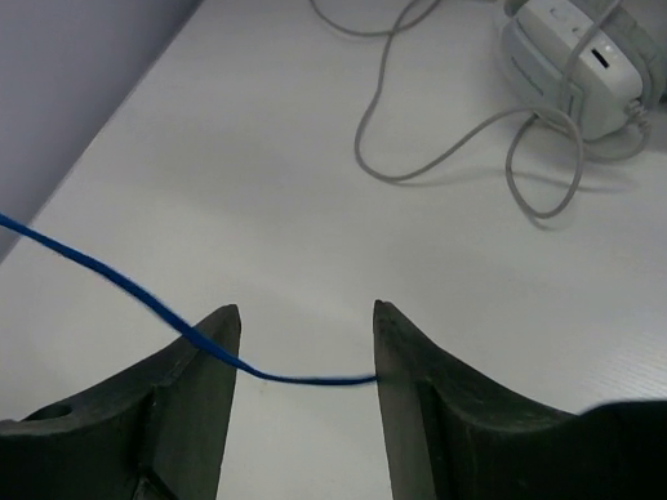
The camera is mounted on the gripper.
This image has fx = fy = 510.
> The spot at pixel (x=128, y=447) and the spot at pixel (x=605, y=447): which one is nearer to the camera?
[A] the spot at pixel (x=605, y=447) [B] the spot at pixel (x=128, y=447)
[A]
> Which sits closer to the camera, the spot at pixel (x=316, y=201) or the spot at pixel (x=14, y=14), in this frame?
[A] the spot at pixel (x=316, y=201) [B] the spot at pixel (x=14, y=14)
[A]
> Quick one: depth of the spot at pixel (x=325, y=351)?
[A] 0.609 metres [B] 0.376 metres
[B]
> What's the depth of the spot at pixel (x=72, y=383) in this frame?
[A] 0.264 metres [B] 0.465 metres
[B]
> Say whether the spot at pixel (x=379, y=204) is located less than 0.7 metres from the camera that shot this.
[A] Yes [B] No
[A]
